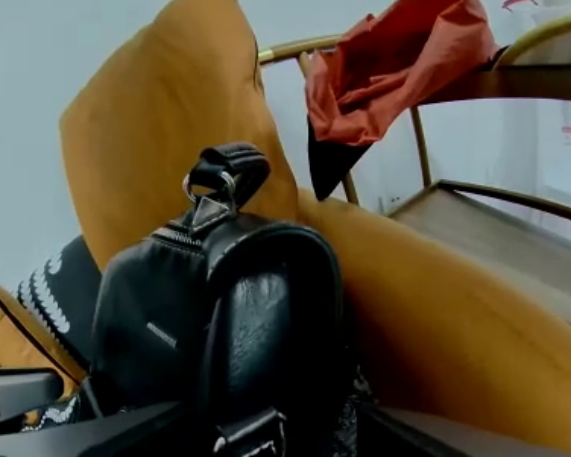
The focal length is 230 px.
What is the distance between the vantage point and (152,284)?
14.5cm

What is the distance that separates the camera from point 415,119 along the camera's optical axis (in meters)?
0.491

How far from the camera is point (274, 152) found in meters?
0.250

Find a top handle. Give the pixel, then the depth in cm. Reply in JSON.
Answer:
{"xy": [228, 176], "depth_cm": 11.8}

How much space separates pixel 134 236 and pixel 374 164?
53.2cm

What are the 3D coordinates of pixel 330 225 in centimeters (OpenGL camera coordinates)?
(4.9, 0.4, -25.4)

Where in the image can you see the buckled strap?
(249, 456)

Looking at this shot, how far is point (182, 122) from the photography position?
9.03 inches

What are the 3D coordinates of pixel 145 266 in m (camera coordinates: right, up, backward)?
(-0.104, -0.024, -0.152)

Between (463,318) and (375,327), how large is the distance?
6.1 centimetres

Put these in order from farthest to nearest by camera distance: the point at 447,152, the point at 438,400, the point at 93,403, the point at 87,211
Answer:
the point at 447,152 > the point at 87,211 > the point at 93,403 > the point at 438,400

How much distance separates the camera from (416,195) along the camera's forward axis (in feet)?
1.625

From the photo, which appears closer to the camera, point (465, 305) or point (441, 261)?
point (465, 305)

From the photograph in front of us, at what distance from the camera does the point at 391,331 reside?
13.3cm

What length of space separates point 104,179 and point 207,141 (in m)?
0.161

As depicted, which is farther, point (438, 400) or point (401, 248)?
point (401, 248)

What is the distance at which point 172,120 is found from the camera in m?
0.231

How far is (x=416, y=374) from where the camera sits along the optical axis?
10.7 centimetres

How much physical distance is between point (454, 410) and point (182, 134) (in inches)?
12.18
